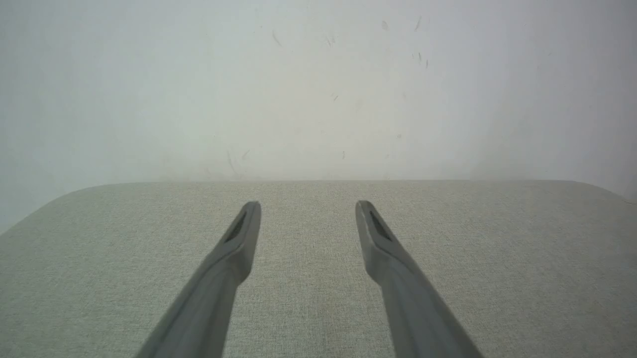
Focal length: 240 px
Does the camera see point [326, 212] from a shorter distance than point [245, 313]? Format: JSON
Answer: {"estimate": false}
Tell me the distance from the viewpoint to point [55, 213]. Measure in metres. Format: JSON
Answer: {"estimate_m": 0.338}
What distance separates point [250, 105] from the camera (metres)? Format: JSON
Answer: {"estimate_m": 0.523}
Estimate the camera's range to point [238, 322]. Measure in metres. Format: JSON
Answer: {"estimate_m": 0.199}
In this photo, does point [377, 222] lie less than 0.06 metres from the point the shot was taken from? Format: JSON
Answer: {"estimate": false}
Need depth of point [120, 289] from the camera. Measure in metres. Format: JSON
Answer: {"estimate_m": 0.224}
